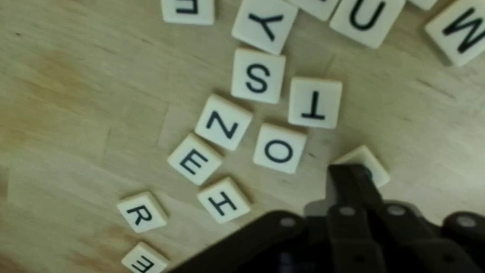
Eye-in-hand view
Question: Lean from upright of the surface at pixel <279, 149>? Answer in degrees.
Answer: 90 deg

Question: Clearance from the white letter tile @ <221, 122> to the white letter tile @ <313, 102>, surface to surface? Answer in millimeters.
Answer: 15 millimeters

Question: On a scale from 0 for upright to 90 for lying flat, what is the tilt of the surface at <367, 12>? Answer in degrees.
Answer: 89 deg

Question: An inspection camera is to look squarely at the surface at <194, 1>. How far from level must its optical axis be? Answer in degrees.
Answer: 89 deg

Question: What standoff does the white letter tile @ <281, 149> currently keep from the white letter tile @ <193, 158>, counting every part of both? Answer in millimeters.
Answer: 14 millimeters

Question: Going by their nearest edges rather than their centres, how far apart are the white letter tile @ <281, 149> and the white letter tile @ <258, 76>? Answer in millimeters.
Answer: 10 millimeters

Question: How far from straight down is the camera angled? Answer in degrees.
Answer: 31 deg

